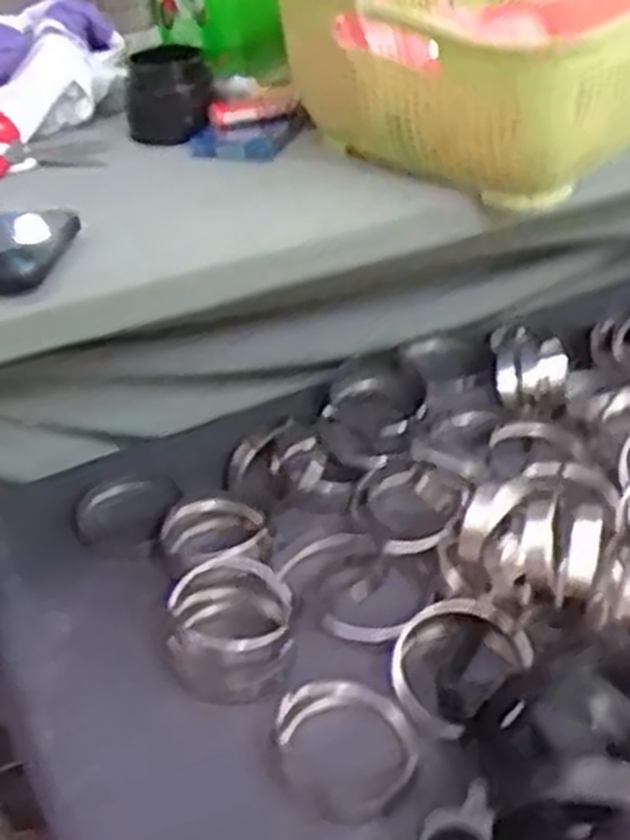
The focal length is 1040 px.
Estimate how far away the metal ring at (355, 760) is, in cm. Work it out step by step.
Opposite edges: (275, 751), (419, 751)
True span ≈ 7.3 cm
Apparent span = 419 − 275 = 144 px
Distance = focal length × true span ÷ apparent span = 1040 × 7.3 ÷ 144 = 52.7 cm
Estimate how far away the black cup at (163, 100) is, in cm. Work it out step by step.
Opposite edges: (169, 43), (169, 146)
True span ≈ 7.4 cm
Apparent span = 146 − 43 = 103 px
Distance = focal length × true span ÷ apparent span = 1040 × 7.4 ÷ 103 = 74.7 cm
